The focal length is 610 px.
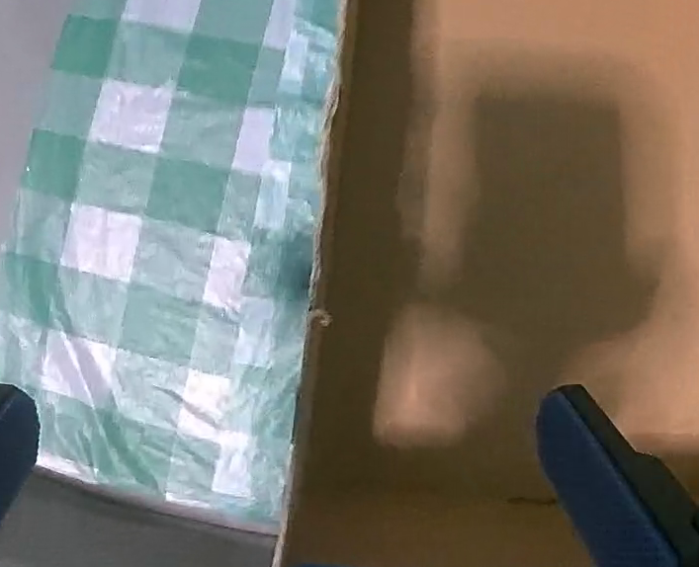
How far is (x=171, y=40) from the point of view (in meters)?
0.248

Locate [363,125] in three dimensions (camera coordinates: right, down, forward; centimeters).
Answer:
(0.6, -6.7, 25.1)

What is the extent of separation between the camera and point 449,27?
0.832 feet

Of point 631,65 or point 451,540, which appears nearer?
point 451,540

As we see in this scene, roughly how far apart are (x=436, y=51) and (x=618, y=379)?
16.9 centimetres

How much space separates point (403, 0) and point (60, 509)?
760 mm

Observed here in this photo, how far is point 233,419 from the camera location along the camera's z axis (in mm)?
249

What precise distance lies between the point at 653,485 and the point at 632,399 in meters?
0.196

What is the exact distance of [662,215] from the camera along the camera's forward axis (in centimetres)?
25.7

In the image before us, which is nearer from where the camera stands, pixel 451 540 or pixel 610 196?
pixel 451 540

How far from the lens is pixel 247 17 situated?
0.819ft

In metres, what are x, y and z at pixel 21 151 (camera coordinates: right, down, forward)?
(-0.152, -0.059, 0.246)

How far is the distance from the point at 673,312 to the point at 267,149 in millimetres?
202

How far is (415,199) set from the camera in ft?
0.828

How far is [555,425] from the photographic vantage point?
0.353 ft

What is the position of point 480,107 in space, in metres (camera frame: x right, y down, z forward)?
(0.058, -0.076, 0.254)

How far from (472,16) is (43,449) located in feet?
0.919

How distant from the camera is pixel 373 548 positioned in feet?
0.677

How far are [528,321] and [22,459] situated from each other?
0.688ft

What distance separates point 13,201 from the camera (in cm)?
24.6
